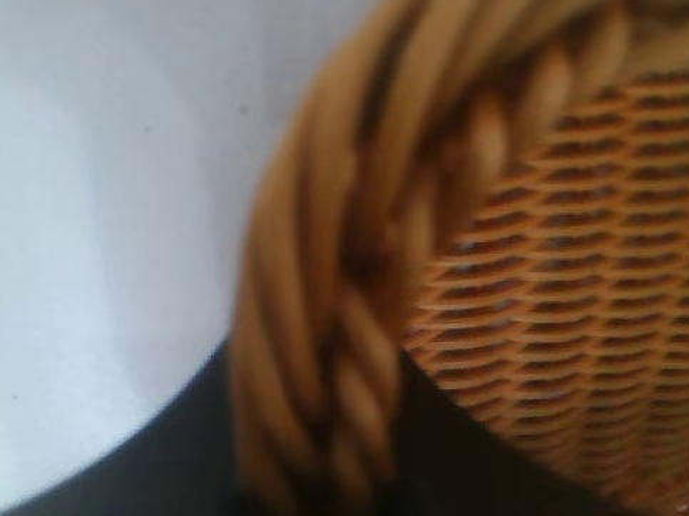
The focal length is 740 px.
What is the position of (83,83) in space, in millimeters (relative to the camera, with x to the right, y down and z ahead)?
(-50, -33, 138)

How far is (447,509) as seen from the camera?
0.207 feet

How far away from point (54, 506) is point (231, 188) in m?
0.101

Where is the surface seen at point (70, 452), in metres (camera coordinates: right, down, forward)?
(-0.064, 0.045, 0.173)

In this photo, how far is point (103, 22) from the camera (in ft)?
0.441

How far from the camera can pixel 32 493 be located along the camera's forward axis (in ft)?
0.572

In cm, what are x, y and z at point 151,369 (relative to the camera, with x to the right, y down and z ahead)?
(-4.4, 2.6, 17.1)

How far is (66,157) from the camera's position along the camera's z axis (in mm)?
143

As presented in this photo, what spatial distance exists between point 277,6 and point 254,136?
0.089 ft

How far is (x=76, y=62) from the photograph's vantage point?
136 millimetres

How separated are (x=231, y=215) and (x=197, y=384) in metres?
0.073

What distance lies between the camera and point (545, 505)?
6.5 centimetres

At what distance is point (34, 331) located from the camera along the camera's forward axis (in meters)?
0.157

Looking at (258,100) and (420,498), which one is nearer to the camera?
(420,498)

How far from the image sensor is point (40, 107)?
0.137m

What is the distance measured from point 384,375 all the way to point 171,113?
0.078 metres

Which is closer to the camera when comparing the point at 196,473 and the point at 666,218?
the point at 196,473

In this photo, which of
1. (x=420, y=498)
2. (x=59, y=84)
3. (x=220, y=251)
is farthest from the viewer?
(x=220, y=251)

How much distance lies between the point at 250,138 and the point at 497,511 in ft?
0.351

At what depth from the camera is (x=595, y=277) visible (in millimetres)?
173

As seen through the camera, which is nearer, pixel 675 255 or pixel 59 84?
pixel 59 84

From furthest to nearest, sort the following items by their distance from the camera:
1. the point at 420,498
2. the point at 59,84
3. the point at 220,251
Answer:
the point at 220,251, the point at 59,84, the point at 420,498

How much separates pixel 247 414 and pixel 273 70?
8.5cm
